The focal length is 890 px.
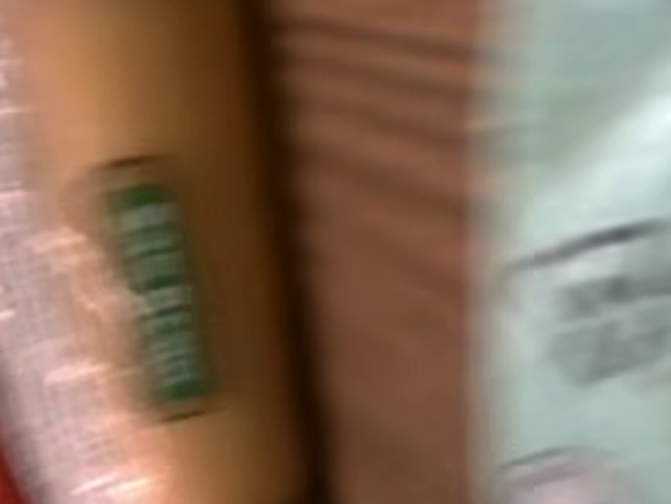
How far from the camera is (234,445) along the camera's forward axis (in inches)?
4.58

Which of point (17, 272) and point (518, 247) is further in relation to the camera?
point (17, 272)

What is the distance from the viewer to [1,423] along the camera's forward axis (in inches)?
5.17

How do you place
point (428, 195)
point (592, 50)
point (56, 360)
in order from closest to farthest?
point (592, 50) < point (428, 195) < point (56, 360)

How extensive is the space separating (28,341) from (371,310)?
0.146 feet

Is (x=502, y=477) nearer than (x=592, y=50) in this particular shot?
No

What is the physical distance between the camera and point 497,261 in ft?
0.277

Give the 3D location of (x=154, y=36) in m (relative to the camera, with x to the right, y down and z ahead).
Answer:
(-0.019, -0.023, 0.098)

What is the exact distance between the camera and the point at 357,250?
10.4cm

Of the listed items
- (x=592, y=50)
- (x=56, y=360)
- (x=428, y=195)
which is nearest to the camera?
(x=592, y=50)

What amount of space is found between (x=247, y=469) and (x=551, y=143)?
65 mm

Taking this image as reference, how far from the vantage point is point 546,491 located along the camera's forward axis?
8.7 cm

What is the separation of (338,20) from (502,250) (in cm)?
3.1

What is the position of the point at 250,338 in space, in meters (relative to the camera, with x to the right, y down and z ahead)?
(-0.011, 0.011, 0.113)

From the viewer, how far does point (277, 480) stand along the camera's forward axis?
0.122 meters

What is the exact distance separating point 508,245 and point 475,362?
0.59 inches

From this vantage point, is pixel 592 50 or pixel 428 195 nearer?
pixel 592 50

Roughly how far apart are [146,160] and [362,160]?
24 mm

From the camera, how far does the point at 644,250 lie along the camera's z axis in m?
0.069

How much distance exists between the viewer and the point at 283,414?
120 millimetres

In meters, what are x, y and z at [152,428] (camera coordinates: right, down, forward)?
(-0.023, 0.023, 0.113)

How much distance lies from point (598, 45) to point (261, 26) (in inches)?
1.94

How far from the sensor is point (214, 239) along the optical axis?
0.352 ft
